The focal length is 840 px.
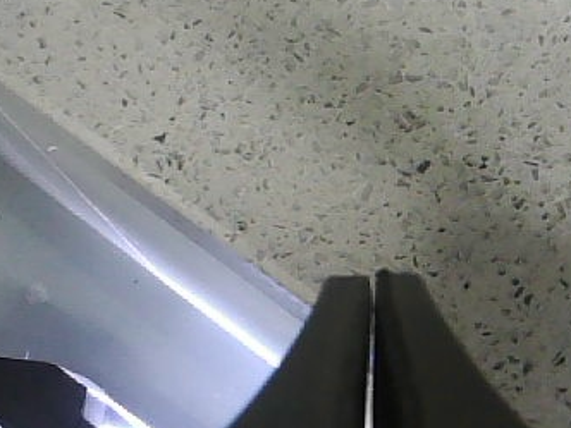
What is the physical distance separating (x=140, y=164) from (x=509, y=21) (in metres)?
0.102

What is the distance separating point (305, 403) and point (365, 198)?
12.4 centimetres

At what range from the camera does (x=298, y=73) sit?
0.216 meters

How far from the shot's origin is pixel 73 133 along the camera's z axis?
217 millimetres

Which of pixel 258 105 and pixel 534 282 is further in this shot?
pixel 258 105

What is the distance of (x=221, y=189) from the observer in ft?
0.678

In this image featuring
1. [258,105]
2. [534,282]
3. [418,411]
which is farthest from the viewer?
[258,105]

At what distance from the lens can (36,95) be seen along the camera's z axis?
0.222 m

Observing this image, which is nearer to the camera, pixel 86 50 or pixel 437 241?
pixel 437 241

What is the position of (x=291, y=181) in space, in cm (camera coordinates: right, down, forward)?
(0.1, -0.8, 20.6)

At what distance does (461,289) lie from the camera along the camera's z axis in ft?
0.637

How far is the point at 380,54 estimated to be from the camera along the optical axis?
216 mm

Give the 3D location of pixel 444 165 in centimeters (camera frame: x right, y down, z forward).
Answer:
(3.9, -1.2, 20.4)

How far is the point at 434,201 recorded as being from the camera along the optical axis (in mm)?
201

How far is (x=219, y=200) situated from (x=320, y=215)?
2.5 centimetres

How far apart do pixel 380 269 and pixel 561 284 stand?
4.2cm

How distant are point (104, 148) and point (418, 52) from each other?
0.272 ft

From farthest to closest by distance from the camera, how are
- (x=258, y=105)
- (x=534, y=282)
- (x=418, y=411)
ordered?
(x=258, y=105), (x=534, y=282), (x=418, y=411)

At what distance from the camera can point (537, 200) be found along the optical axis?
19.9 centimetres

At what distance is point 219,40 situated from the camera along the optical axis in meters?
0.222

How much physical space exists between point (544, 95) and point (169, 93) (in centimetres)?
9.5

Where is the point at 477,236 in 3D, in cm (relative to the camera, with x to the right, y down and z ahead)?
(4.5, 0.5, 19.7)
